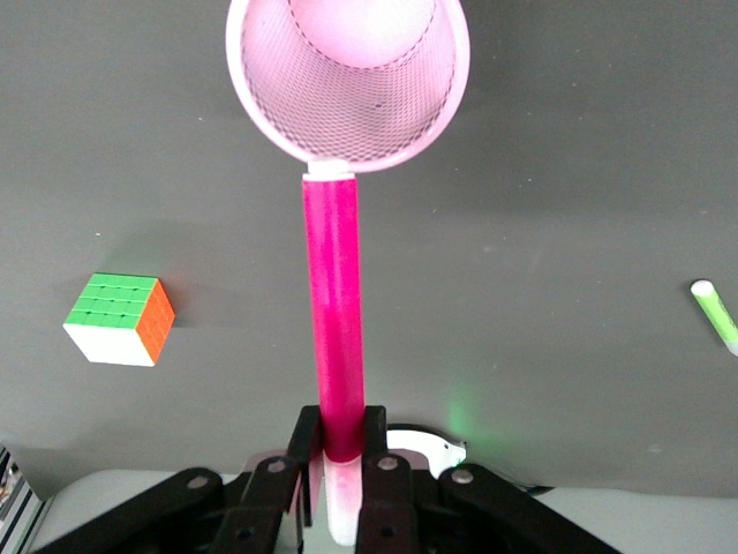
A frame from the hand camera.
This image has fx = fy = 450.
i need the depth for the point at [234, 376]
(in centimeters)
54.3 cm.

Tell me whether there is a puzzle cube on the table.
Yes, there is.

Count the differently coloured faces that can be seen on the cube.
Three faces of the cube can be seen.

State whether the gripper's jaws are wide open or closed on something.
The gripper's jaws are closed on a pink stick-shaped object.

Find the depth of the point at [399, 294]. (in centimeters)
41.3 cm.

